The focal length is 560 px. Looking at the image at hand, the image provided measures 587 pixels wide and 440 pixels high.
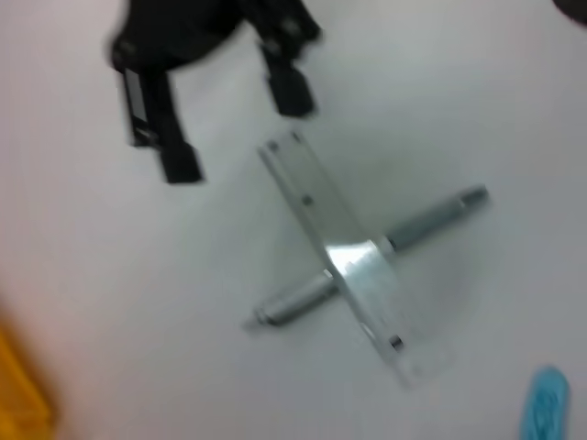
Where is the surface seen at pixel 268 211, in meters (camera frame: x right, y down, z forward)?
(-0.012, -0.007, 0.353)

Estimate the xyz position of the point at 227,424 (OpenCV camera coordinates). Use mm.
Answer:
(-33, 113, 314)

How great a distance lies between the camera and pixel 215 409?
0.319 m

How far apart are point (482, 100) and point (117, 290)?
0.845ft

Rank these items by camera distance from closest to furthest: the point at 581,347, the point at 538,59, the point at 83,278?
the point at 581,347 < the point at 538,59 < the point at 83,278

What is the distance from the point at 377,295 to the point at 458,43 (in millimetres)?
166

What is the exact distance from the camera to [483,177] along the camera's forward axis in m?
0.313

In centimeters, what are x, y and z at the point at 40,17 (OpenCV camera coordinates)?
(-21.7, -18.1, 49.7)

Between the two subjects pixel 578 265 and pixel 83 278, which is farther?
pixel 83 278

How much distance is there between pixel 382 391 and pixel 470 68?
0.197 m

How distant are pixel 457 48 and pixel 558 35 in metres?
0.056

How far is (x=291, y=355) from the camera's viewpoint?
315 mm

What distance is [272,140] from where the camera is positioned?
14.56 inches

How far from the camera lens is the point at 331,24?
38.7 centimetres

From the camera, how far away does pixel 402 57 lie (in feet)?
1.176

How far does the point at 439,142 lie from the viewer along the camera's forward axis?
0.329 metres

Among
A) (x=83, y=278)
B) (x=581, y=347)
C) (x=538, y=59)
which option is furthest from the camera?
(x=83, y=278)

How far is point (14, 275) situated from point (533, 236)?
0.344m

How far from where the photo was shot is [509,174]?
12.15 inches

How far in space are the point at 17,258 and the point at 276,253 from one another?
201 mm

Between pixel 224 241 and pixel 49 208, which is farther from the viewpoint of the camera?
pixel 49 208

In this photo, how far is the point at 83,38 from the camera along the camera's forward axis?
46.8 cm
